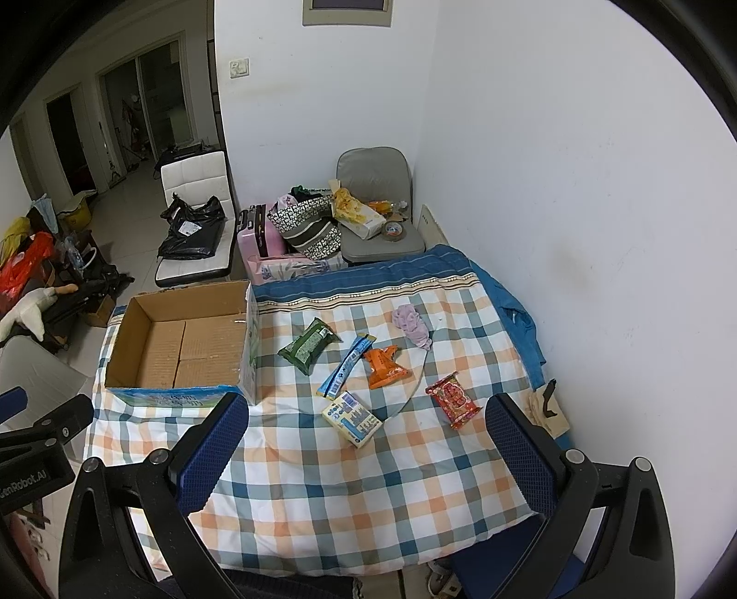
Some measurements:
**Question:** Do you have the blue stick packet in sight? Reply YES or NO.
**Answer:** YES

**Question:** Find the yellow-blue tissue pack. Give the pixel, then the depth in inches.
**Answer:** column 352, row 418, 18.7 in

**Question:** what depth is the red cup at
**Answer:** The camera can't see the red cup from here.

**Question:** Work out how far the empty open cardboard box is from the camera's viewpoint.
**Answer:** Approximately 22.9 in

